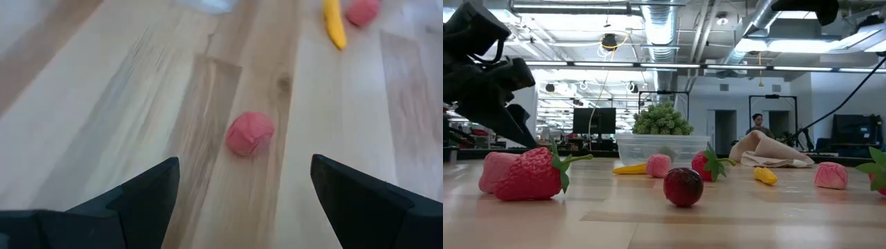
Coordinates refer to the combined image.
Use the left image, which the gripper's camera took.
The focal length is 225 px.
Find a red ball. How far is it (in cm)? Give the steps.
Pixel: (250, 133)
Edges: (239, 156), (258, 112)
Apparent span = sqrt((258 - 239)^2 + (156 - 112)^2) = 48 px
Actual span ≈ 3.0 cm
Depth = focal length * actual span / apparent span = 225 * 3.0 / 48 = 14.1 cm
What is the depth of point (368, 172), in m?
0.161
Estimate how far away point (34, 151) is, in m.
0.128
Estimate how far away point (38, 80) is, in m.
0.148
